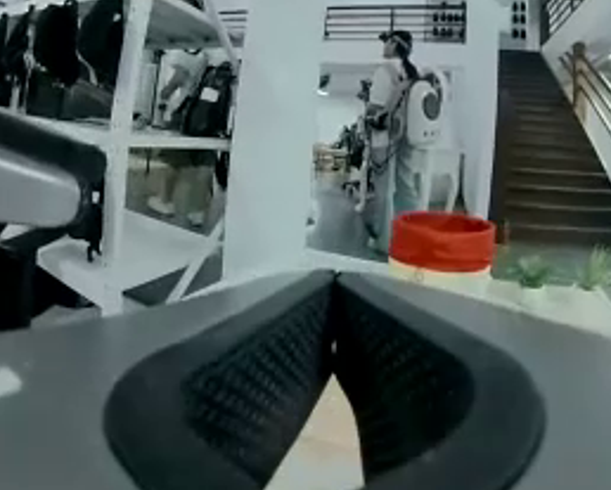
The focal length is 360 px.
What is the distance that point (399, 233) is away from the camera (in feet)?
1.991

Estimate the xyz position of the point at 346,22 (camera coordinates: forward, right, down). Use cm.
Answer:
(588.0, 76.8, -418.8)

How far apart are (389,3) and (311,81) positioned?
6150 mm

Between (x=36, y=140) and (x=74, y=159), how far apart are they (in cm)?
2.7

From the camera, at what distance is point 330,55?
19.568 feet

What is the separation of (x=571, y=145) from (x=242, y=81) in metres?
3.821

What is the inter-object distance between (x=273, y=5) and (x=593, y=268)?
3.981ft

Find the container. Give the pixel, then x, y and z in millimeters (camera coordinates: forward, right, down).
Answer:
[441, 242], at (543, 206, 4)

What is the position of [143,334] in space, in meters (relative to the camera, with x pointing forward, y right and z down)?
(0.076, -0.033, 0.020)

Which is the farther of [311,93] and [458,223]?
[311,93]

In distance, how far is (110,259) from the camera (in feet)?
3.022

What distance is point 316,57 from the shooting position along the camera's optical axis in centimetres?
122.6

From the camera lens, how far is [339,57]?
5966mm

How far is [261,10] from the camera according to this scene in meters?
1.057

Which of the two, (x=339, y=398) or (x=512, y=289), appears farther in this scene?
(x=512, y=289)

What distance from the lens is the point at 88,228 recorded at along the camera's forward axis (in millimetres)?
885

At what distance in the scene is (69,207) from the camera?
14.7cm

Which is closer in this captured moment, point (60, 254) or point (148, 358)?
point (148, 358)
